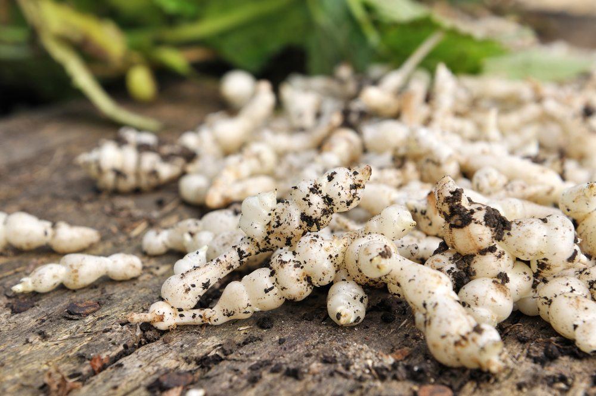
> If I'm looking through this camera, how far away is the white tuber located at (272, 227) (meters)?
0.206 m
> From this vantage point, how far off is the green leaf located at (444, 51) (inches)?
13.1 in
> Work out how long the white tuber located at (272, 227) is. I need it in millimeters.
62 mm
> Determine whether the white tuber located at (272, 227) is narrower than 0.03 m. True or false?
True
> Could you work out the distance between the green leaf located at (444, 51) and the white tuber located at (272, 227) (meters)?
0.160 m
